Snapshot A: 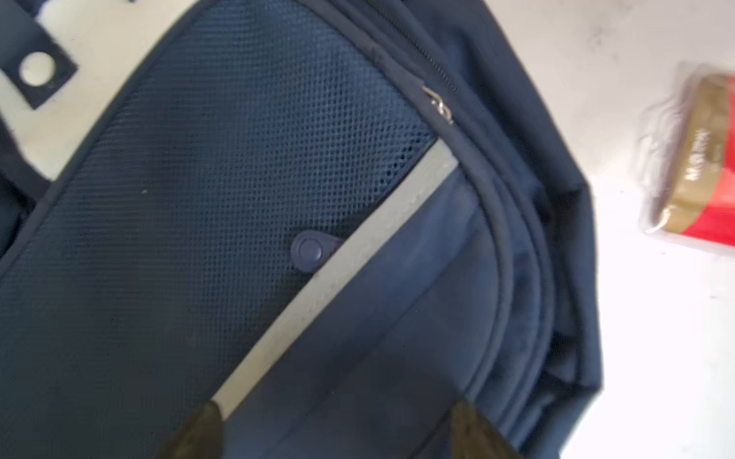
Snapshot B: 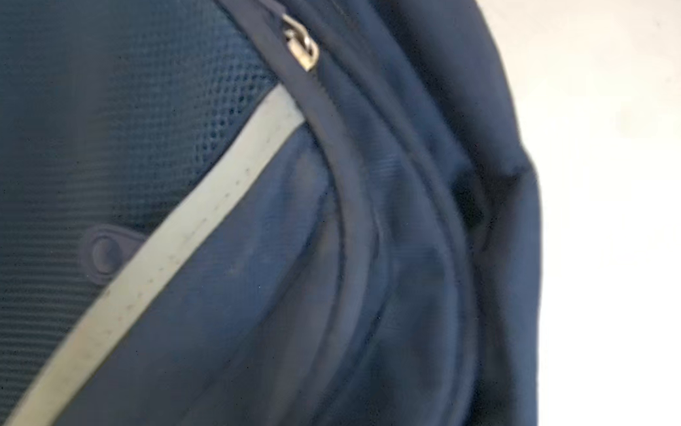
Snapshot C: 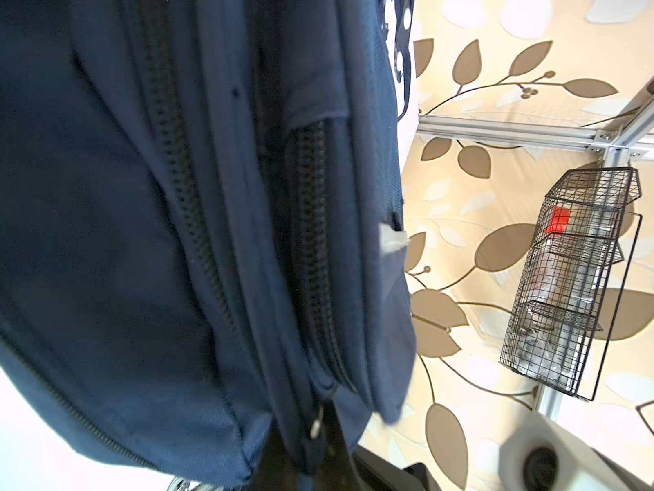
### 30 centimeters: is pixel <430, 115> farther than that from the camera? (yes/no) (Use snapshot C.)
yes

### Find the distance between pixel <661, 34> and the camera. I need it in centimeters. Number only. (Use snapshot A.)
18.9

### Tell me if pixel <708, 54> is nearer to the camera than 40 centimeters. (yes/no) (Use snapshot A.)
yes

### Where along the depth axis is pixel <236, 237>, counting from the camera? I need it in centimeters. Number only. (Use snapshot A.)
10.9

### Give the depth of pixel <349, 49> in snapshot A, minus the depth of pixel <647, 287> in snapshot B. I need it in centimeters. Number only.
-6.5

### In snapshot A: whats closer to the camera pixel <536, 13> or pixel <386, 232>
pixel <386, 232>

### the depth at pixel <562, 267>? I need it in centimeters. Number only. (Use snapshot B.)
17.5

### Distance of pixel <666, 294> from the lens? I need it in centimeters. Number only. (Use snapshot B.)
17.4

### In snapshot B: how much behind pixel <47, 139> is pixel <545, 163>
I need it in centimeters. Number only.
6.4

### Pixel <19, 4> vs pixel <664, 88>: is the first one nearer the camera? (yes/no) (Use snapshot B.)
yes

